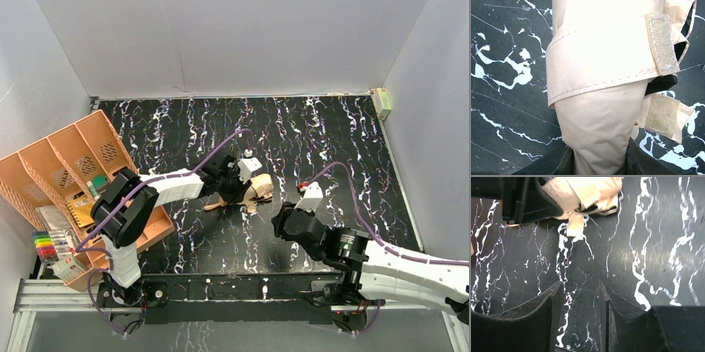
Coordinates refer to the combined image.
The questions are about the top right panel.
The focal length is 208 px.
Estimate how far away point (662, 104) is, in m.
0.15
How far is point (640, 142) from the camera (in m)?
0.16
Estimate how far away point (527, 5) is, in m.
0.14
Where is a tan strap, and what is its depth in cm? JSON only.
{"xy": [662, 42], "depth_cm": 9.6}
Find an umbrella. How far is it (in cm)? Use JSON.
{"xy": [605, 66], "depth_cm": 9.1}
